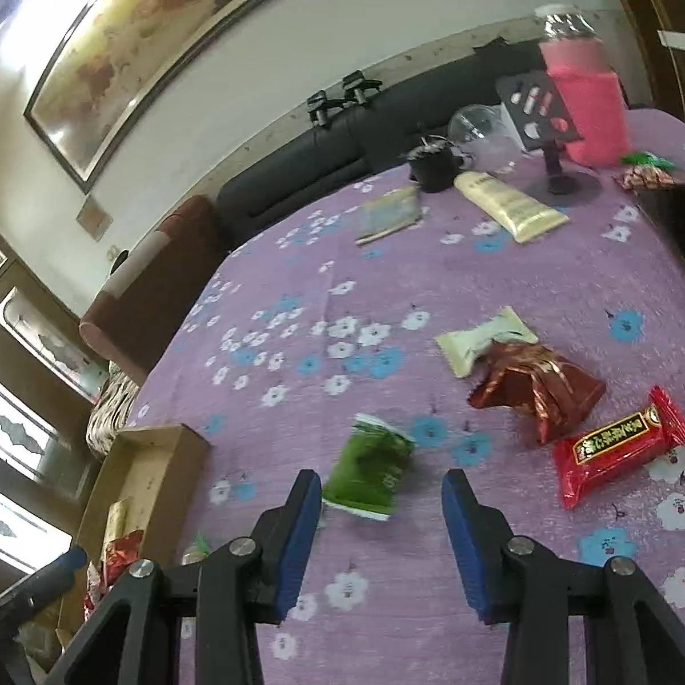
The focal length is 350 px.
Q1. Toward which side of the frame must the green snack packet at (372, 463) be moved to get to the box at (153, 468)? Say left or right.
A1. left

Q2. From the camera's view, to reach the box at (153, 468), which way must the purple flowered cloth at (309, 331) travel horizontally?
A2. left

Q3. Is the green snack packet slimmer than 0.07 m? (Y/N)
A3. Y

